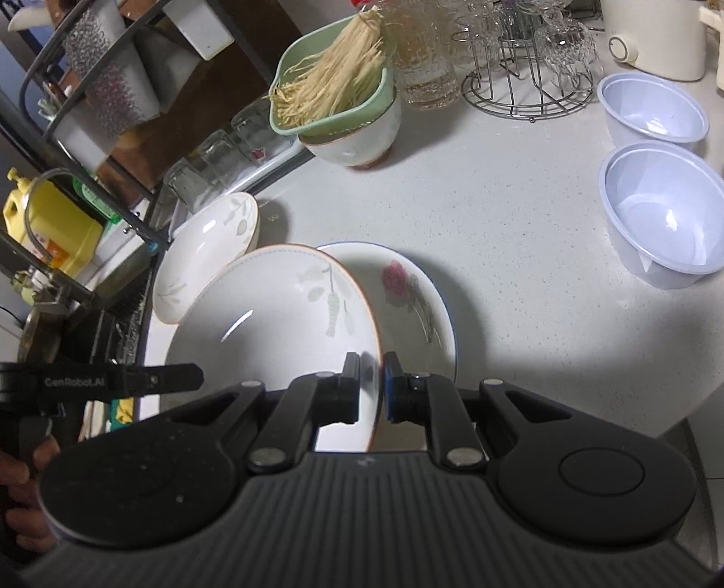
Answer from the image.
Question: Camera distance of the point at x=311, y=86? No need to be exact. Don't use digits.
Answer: two hundred eighty-eight millimetres

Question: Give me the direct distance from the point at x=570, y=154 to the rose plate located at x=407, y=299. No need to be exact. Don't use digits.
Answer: two hundred nine millimetres

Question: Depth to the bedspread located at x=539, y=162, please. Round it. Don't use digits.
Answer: not in frame

